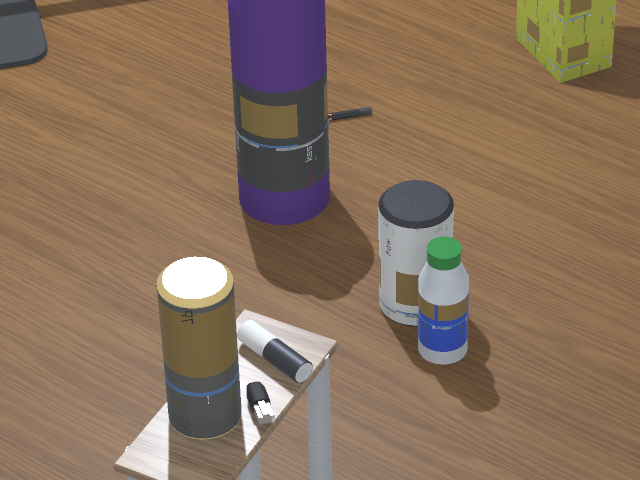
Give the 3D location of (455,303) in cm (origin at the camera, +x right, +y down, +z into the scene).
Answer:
(11.7, 5.5, 196.9)

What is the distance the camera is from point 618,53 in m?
2.371

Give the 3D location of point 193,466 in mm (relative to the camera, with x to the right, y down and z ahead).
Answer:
(-90, 161, 1619)

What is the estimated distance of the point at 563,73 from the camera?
232.6cm

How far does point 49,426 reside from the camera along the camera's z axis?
77.27 inches

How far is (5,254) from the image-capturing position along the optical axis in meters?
2.142

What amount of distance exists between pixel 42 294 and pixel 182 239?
147 millimetres

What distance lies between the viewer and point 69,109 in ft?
7.603

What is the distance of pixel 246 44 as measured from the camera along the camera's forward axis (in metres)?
2.045

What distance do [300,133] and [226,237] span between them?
5.11 inches

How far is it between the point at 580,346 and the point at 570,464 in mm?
148

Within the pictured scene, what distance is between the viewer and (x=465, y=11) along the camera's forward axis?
243.8cm

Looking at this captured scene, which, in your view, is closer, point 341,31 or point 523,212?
point 523,212

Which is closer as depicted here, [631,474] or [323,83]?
[631,474]

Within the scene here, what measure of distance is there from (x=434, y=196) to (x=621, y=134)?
33.8cm

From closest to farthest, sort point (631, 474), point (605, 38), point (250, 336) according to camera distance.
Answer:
point (250, 336) < point (631, 474) < point (605, 38)

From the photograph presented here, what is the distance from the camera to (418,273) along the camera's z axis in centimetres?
200.6

